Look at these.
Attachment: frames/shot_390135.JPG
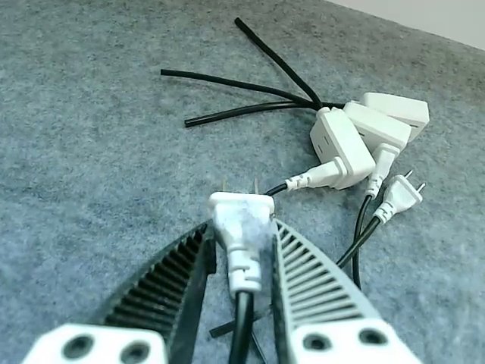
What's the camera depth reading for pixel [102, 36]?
roughly 26.9 centimeters
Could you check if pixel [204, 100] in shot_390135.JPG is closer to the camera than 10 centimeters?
no
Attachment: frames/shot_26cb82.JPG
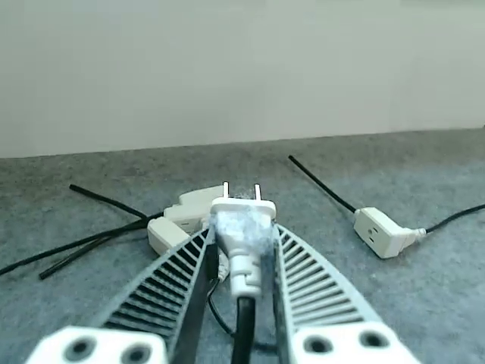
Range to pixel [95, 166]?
roughly 42.0 centimeters
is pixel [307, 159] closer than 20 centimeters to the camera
no
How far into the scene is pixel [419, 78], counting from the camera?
roughly 52.2 centimeters
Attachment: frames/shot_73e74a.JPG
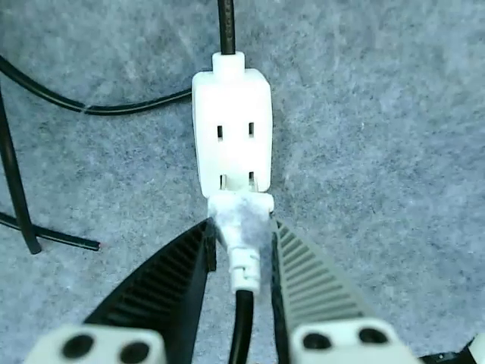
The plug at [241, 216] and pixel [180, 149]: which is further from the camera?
pixel [180, 149]
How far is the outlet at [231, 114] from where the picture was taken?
roughly 13.4 centimeters
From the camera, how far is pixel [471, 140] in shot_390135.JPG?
roughly 28.6 centimeters
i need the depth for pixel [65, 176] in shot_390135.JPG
roughly 20.1 centimeters
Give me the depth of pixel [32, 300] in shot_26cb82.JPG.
roughly 25.8 centimeters
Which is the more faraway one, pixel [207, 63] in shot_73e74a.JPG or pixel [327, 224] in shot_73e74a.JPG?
pixel [327, 224] in shot_73e74a.JPG
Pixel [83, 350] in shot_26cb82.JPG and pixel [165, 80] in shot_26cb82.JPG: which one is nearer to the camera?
pixel [83, 350] in shot_26cb82.JPG
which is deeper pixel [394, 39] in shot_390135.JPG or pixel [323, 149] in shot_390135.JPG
pixel [394, 39] in shot_390135.JPG
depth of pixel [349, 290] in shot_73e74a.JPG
roughly 9.2 centimeters
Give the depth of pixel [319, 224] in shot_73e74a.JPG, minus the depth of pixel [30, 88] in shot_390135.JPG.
-5.0 centimeters
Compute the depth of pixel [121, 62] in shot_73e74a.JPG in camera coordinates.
roughly 13.8 centimeters
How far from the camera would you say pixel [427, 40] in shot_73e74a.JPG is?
roughly 13.2 centimeters
